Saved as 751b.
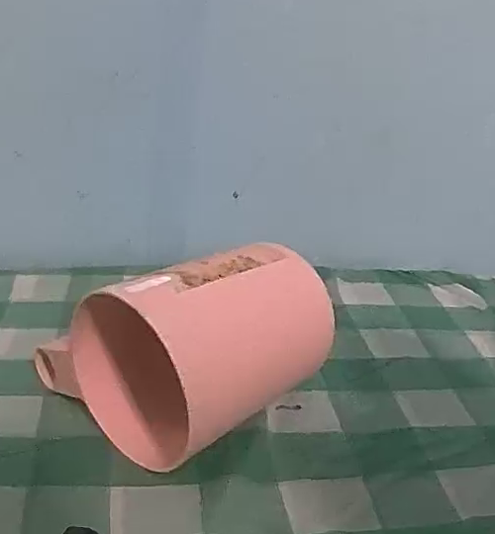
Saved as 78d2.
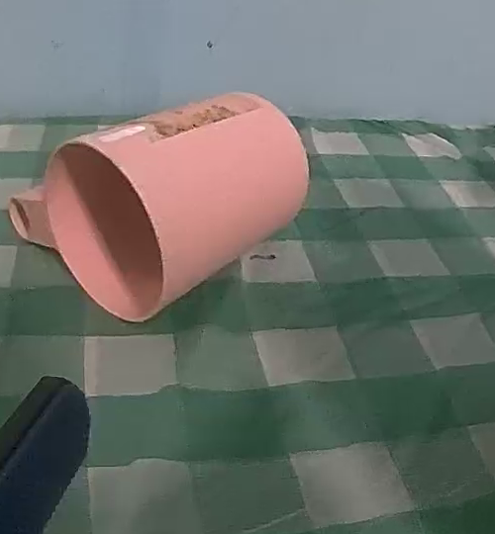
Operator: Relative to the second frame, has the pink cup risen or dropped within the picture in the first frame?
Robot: dropped
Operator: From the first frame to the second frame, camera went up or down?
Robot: down
